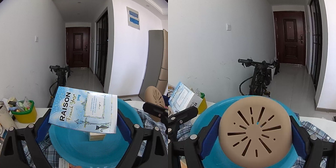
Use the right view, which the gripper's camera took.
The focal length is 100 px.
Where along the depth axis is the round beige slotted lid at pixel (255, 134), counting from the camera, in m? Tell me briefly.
Approximately 0.09 m.
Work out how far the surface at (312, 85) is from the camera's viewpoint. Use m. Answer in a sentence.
The surface at (312, 85) sits about 2.20 m away.
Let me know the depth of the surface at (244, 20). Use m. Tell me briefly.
Roughly 1.49 m from the viewpoint.
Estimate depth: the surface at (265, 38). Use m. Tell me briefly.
2.54 m.
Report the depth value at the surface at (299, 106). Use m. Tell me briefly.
Maybe 1.60 m.
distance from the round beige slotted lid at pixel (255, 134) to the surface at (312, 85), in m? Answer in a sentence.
I'd say 2.58 m.
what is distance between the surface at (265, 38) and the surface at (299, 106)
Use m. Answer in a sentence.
They're about 1.94 m apart.
